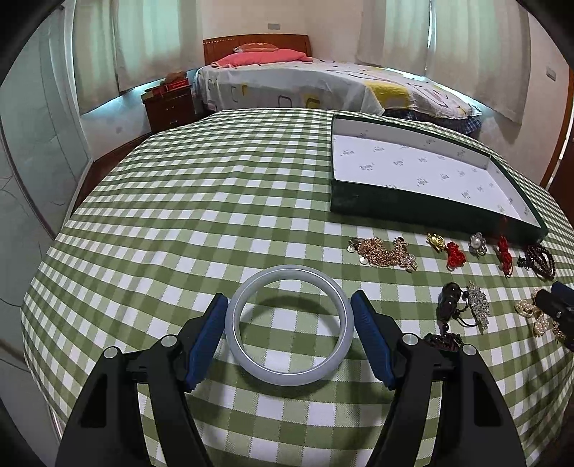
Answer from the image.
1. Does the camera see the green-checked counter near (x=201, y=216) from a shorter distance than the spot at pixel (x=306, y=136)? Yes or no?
yes
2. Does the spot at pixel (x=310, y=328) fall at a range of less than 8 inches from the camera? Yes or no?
yes
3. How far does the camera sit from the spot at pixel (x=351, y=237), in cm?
roughly 18.1 centimetres
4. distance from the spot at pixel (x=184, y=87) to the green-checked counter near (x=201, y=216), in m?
roughly 2.032 metres
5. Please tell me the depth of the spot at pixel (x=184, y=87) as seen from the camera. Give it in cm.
roughly 145.4 centimetres
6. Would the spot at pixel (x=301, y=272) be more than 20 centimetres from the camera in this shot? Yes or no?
no
